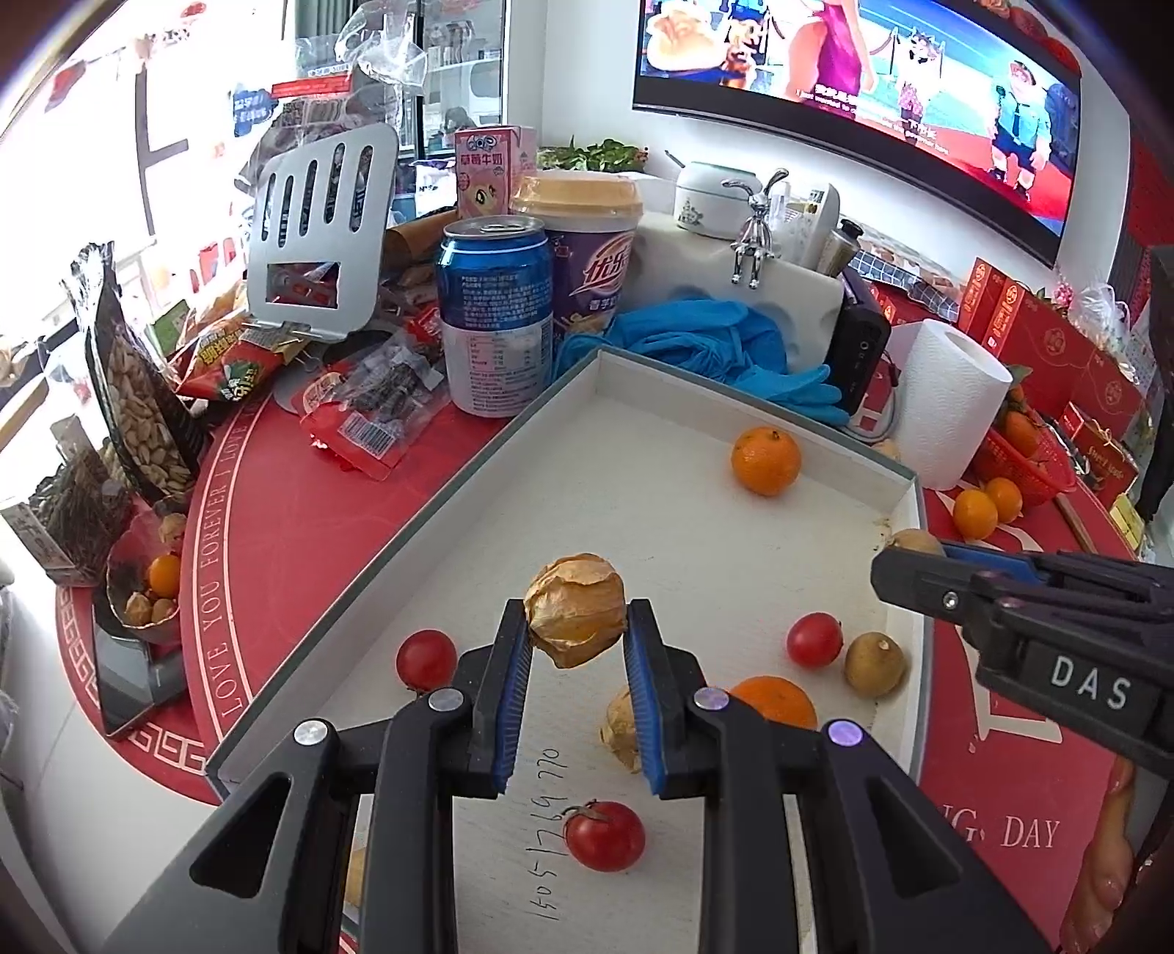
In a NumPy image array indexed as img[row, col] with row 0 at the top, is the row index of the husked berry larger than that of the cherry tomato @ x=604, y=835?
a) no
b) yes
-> a
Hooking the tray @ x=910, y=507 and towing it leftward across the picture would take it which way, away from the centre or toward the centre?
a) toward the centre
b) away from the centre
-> a
